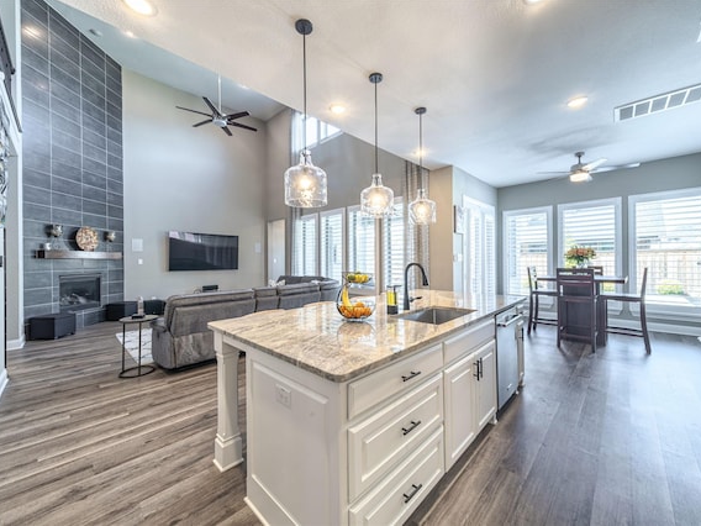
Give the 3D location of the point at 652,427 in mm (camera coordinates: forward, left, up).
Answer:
(2271, -2237, -1223)

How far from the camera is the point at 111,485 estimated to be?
1.73 m

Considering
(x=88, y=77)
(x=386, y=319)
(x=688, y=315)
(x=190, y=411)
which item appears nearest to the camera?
(x=386, y=319)

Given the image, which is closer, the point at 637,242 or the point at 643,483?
the point at 643,483

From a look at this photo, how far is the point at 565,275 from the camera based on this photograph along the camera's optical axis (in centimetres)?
429

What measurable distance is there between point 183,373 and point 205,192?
555cm

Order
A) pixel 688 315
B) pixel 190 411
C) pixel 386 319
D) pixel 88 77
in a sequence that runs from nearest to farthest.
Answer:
pixel 386 319
pixel 190 411
pixel 688 315
pixel 88 77

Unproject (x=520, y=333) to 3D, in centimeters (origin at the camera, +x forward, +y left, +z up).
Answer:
(285, -158, -66)

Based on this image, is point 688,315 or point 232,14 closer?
point 232,14

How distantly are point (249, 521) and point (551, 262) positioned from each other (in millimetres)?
6366

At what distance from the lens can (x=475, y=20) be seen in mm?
2008

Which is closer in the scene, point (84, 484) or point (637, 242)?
point (84, 484)

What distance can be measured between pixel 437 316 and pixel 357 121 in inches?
92.2

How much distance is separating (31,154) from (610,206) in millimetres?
9573

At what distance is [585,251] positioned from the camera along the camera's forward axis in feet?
15.1

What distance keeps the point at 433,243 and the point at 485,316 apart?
319 centimetres

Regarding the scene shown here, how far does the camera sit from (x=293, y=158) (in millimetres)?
7995

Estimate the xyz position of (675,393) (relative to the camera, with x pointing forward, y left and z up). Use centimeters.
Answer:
(280, -298, -119)

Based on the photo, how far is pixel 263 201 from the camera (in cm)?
886

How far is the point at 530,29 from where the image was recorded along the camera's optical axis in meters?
2.08

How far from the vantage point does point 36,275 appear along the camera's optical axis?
4.88m

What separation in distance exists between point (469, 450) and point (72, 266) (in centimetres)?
676

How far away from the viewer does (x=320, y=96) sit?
2953 mm
